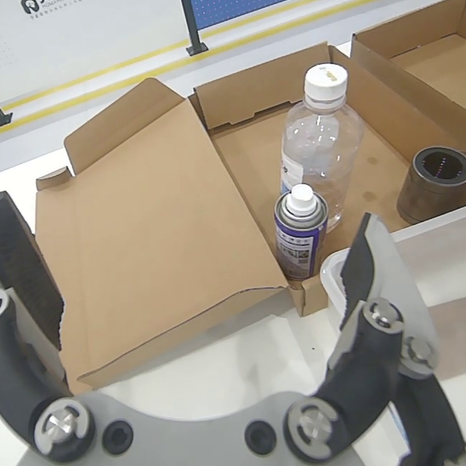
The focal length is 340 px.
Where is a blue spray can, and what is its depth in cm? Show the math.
Pixel: (301, 232)
Endpoints: (275, 234), (325, 230)
Size in the image = √((325 − 275)² + (234 − 230)²) = 50 px
Real size ≈ 4.2 cm
Depth = focal length × real size / size in the image = 340 × 4.2 / 50 = 28.6 cm
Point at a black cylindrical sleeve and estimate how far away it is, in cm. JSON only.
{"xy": [434, 185], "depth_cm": 30.2}
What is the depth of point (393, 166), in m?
0.404
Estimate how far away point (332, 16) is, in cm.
227.2
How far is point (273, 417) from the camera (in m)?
0.061
